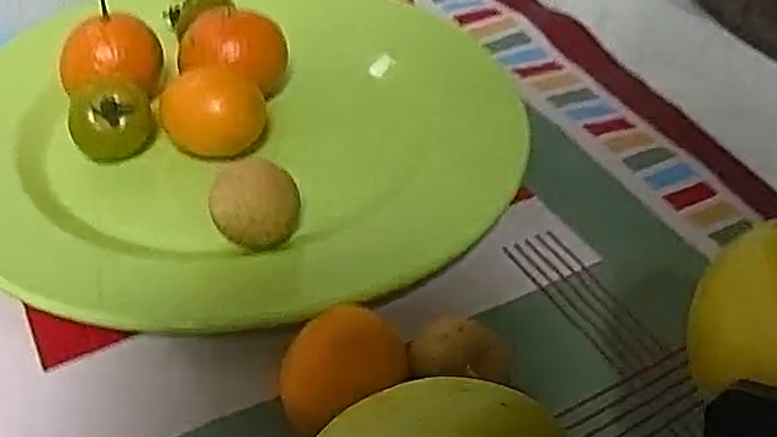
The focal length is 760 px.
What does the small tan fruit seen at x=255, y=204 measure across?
Approximately 29 millimetres.
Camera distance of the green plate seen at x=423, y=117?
About 281 millimetres from the camera.
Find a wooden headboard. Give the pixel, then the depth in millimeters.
I can't see the wooden headboard here.
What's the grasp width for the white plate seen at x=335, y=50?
I don't see the white plate anywhere in the frame.
